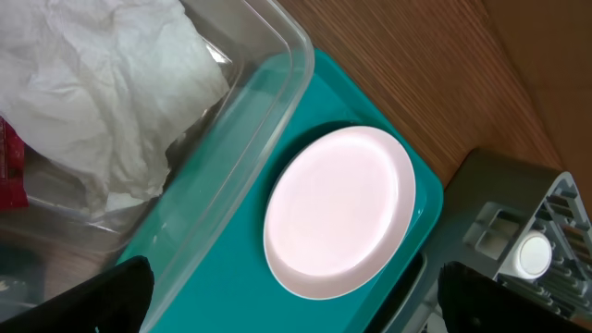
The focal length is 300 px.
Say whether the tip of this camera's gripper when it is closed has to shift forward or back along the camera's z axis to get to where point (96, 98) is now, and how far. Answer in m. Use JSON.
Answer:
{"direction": "forward", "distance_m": 0.072}

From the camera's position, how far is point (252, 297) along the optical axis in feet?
0.993

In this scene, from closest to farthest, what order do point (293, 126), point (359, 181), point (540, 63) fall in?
point (293, 126), point (359, 181), point (540, 63)

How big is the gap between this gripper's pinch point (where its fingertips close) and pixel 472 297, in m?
0.050

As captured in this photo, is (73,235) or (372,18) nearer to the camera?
(73,235)

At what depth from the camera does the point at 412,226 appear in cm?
38.7

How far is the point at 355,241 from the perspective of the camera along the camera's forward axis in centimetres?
34.1

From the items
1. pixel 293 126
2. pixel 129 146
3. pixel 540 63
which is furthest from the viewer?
pixel 540 63

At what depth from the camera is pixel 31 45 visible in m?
0.148

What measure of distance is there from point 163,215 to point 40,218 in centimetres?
7.8

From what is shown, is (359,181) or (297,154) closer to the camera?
(297,154)

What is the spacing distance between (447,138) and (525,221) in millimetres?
127

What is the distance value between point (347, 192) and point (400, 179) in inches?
2.69

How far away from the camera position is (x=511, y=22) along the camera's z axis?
1.166 feet

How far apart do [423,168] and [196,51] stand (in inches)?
11.13

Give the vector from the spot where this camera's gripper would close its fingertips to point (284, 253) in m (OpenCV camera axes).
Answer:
(-0.012, 0.052, 0.203)

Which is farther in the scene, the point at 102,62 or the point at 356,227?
the point at 356,227

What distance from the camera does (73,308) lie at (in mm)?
63

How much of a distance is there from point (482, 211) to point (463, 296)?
0.330 metres

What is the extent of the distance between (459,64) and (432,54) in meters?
0.049

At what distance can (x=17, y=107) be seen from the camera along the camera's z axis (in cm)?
15.3

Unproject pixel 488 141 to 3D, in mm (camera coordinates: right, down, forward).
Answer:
(275, -38, 427)

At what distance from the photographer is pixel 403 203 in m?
0.344

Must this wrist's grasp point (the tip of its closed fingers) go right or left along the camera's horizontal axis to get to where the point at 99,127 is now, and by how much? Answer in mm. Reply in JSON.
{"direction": "left", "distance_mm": 113}

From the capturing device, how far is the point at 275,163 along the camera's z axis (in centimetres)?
27.8

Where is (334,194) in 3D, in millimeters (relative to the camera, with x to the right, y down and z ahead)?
(39, 29, 313)

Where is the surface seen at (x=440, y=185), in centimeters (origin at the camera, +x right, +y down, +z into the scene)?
(18.0, 2.3, 37.6)
